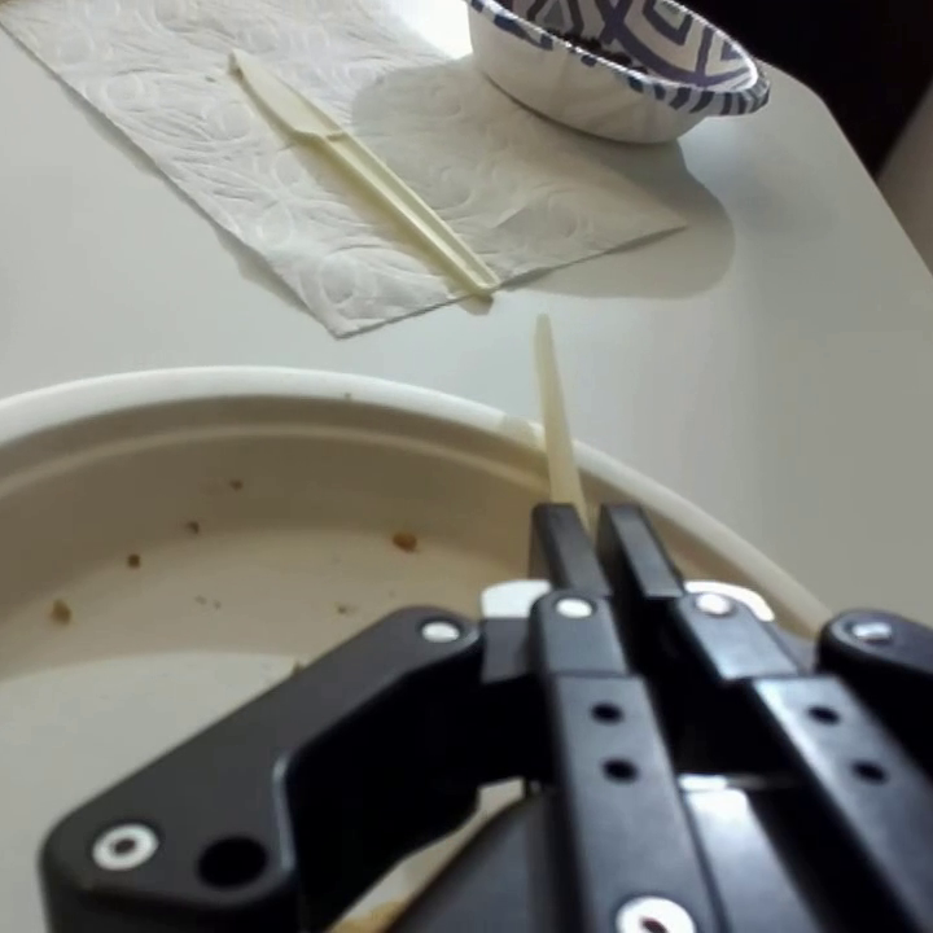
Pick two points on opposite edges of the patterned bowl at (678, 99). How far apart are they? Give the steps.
Physical size ≈ 12.5 cm
Edges: (482, 71), (763, 71)
Size in pixels = 763 - 482 = 281 px
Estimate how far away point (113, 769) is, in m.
0.145
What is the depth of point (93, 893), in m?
0.079
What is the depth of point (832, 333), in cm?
33.3
